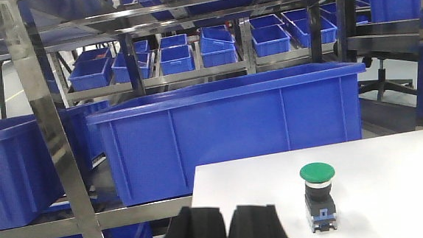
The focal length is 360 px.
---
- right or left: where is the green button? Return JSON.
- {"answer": "right"}
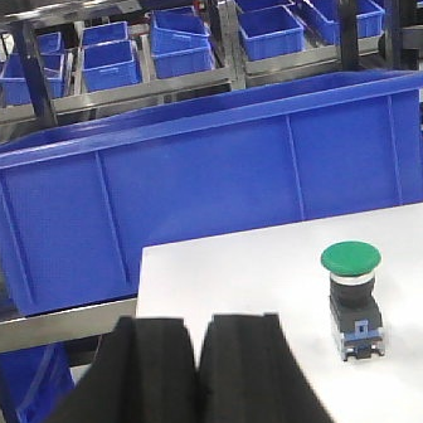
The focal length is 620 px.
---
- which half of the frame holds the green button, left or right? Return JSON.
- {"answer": "right"}
